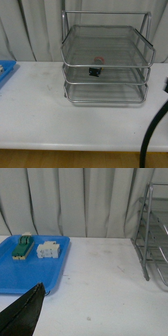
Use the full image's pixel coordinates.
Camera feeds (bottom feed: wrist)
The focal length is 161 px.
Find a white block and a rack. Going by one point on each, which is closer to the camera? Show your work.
White block: pixel (48, 250), depth ≈ 56.9 cm
Rack: pixel (147, 233), depth ≈ 49.4 cm
Comparison: 49.4 < 56.9
Answer: rack
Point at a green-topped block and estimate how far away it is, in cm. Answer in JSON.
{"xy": [22, 247], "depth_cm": 59.1}
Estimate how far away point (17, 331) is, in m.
0.07
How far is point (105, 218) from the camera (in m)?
0.68
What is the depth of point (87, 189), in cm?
60.9
